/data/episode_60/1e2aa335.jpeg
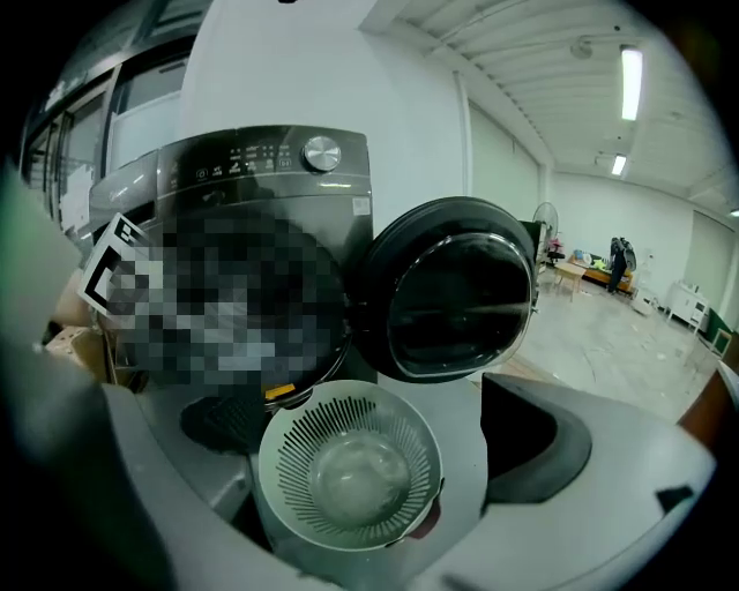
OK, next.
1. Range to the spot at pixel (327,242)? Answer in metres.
~0.316 metres.
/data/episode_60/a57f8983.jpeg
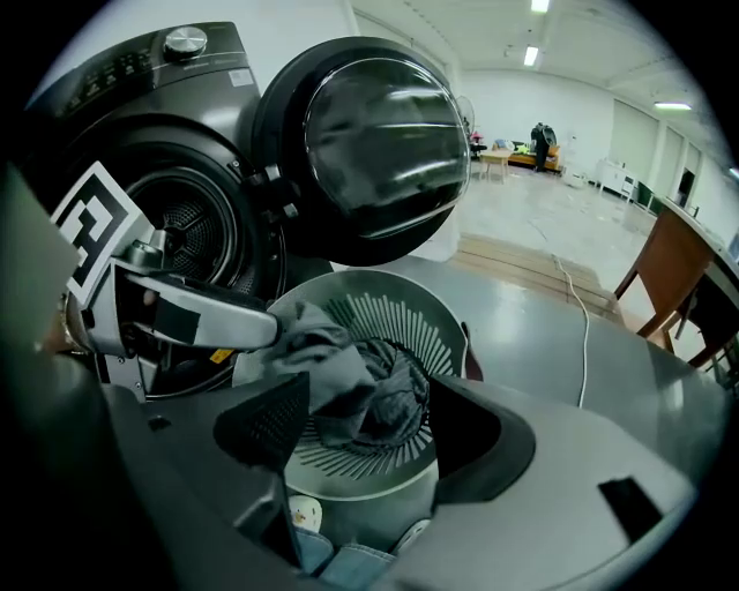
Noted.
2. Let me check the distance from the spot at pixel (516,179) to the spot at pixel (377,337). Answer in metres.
~4.033 metres.
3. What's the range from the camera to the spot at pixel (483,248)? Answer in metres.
~0.913 metres.
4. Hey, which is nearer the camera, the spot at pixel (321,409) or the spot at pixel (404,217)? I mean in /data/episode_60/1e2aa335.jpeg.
The spot at pixel (404,217).
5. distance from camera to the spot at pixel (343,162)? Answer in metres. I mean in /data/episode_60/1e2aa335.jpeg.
~0.277 metres.
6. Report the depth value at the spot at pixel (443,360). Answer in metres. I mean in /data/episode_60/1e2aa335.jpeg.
~0.353 metres.
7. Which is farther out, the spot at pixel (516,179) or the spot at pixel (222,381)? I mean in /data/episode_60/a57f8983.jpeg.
The spot at pixel (516,179).
